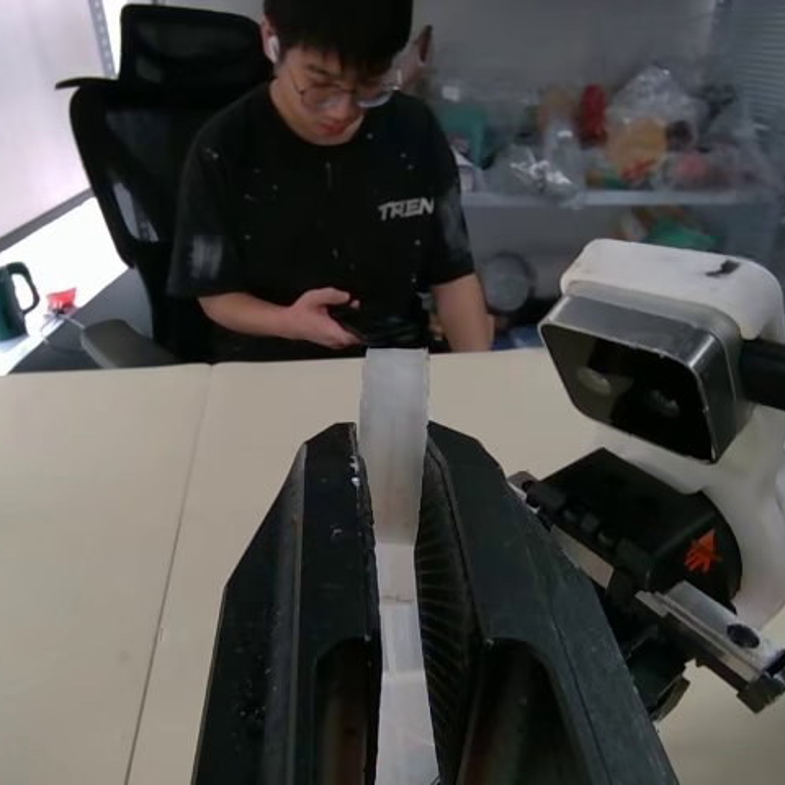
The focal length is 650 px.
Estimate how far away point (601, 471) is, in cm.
17.0
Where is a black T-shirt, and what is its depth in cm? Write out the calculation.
Position in the image: (327, 211)
Edges: (183, 184), (461, 213)
Apparent span = √((461 − 183)² + (213 − 184)²) = 280 px
Physical span ≈ 43.3 cm
Distance = focal length × physical span / apparent span = 650 × 43.3 / 280 = 100.5 cm
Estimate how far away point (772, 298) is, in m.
0.14
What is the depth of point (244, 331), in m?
0.99
